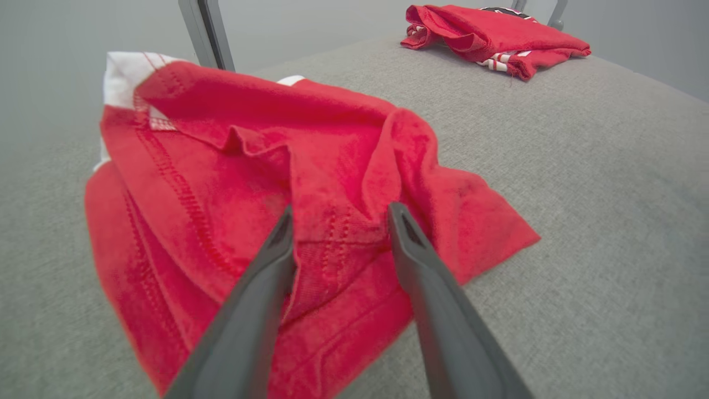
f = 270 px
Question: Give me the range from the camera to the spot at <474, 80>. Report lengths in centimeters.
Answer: Around 27.9 centimeters

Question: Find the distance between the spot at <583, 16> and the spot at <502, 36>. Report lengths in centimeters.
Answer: Around 90.0 centimeters

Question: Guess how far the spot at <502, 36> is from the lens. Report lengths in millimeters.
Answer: Around 309 millimeters

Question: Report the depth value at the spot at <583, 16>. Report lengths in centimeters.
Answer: Around 86.0 centimeters

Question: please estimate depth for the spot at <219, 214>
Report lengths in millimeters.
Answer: Around 112 millimeters

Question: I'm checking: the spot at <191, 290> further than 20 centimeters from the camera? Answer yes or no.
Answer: No

